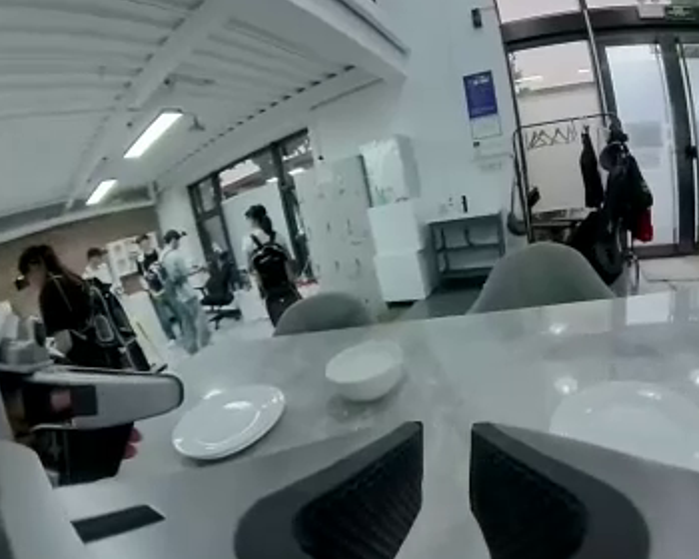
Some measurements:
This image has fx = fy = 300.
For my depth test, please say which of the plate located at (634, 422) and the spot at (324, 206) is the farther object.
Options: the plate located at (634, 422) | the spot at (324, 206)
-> the spot at (324, 206)
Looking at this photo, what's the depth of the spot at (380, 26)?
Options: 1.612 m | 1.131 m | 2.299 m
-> 2.299 m
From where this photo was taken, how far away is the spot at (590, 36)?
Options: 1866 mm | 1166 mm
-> 1866 mm
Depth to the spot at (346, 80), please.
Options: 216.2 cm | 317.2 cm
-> 317.2 cm
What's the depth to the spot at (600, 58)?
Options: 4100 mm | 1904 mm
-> 1904 mm
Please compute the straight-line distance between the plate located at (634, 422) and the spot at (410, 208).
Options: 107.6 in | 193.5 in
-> 107.6 in
